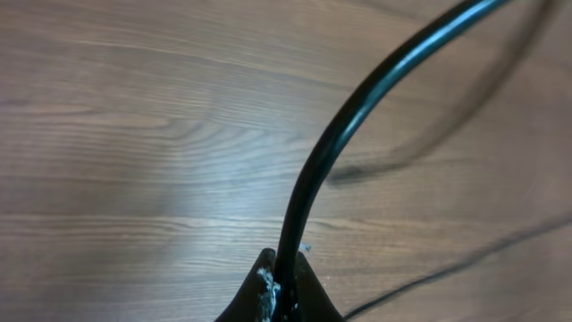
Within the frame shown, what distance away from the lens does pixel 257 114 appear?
41.3 cm

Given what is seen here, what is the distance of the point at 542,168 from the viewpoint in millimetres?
622

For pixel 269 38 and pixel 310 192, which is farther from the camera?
pixel 269 38

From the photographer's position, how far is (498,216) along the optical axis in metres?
0.559

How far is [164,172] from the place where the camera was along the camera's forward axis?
362mm

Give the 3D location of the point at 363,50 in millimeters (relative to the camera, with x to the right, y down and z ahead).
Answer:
(130, -189, 493)

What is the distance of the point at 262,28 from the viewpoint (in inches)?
17.04

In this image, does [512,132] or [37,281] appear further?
[512,132]

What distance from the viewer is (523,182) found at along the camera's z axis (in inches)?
23.44

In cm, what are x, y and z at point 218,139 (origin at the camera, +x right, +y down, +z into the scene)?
(-9.2, -3.0, 39.0)

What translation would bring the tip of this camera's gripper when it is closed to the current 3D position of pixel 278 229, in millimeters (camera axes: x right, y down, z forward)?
(-11, 60, 308)

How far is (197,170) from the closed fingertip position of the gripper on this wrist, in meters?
0.304

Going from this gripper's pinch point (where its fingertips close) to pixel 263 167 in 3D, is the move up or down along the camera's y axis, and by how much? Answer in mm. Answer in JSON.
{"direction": "up", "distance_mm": 25}

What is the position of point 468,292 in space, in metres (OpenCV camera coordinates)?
(0.323, 0.233, 0.510)

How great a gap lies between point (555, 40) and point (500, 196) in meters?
0.407

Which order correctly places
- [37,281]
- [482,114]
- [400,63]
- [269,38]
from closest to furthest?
[400,63], [37,281], [269,38], [482,114]

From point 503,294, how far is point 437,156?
0.293 m

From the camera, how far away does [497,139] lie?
58.4 centimetres

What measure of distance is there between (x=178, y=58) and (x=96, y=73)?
0.098m

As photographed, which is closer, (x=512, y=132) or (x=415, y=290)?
(x=415, y=290)

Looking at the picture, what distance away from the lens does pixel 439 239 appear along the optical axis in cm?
50.0

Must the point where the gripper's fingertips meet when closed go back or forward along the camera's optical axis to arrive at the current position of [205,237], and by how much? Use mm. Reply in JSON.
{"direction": "forward", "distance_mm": 274}

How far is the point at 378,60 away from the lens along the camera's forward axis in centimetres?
50.2

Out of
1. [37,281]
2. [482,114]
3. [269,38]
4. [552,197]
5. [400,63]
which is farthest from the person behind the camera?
[552,197]

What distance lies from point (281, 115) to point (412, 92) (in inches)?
10.12

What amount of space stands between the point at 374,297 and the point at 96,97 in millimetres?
474

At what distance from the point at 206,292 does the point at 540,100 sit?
0.792 m
